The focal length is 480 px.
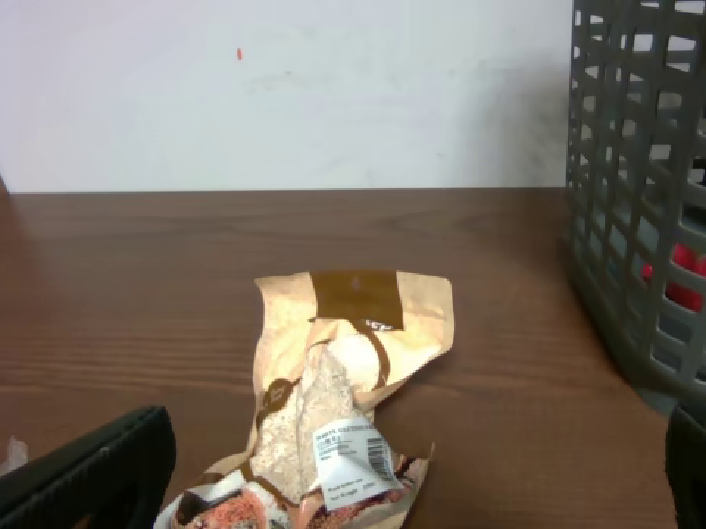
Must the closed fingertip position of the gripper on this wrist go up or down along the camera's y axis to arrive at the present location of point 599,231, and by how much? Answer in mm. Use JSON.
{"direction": "up", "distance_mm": 58}

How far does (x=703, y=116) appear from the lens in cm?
19.9

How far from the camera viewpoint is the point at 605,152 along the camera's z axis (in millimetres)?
297

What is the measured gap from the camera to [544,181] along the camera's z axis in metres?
0.59

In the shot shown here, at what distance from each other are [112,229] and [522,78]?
1.656ft

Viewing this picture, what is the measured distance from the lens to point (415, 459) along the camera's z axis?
27.5 cm

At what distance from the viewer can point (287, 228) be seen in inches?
21.57

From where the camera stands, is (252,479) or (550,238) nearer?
(252,479)

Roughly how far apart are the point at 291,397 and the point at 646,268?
235mm

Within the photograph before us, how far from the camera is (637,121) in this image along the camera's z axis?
0.24 m

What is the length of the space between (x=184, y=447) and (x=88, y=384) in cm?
31.1

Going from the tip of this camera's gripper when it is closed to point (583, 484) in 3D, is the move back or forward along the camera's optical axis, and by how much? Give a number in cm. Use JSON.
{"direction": "forward", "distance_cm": 15.7}

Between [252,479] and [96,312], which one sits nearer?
[252,479]

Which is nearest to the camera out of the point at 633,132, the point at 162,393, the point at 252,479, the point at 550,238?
the point at 252,479

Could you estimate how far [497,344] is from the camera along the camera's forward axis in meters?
0.36

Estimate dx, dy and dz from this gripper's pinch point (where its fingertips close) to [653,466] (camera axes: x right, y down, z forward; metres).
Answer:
(0.041, 0.000, -0.021)

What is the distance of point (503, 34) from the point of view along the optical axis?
509 mm

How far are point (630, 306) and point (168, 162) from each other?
573 mm

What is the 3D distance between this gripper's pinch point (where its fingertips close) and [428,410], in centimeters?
22.6

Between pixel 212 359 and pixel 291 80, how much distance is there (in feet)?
1.15

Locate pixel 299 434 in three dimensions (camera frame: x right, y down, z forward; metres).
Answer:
(-0.029, 0.092, 0.263)

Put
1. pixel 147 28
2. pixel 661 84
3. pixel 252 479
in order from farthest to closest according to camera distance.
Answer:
pixel 147 28
pixel 252 479
pixel 661 84

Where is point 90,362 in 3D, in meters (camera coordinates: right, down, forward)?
(-0.198, 0.074, 0.379)

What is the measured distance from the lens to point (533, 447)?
276mm

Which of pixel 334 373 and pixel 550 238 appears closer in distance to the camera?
pixel 334 373

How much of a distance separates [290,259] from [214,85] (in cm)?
25.1

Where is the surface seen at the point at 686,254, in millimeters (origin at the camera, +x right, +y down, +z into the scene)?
(182, -5, 243)
